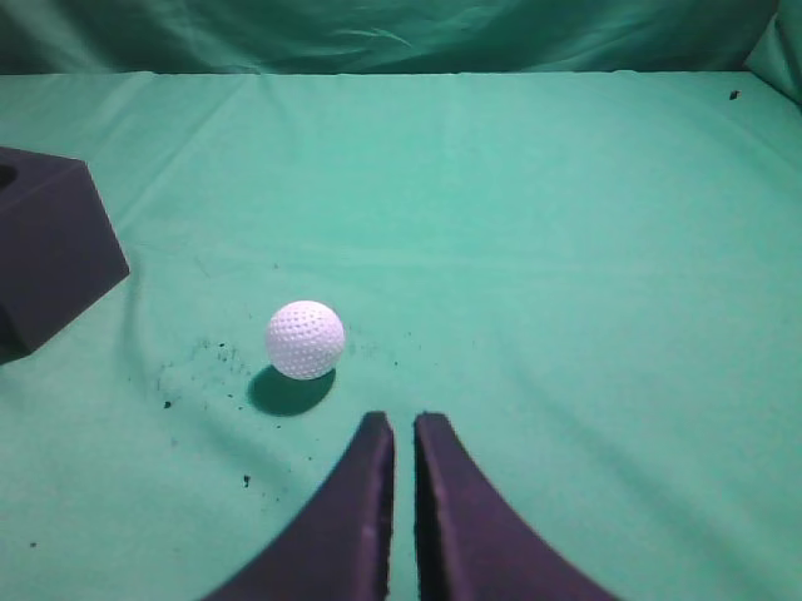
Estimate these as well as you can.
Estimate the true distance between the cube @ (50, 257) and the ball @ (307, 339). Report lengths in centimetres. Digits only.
16
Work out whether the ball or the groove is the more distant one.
groove
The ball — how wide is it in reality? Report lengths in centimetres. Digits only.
4
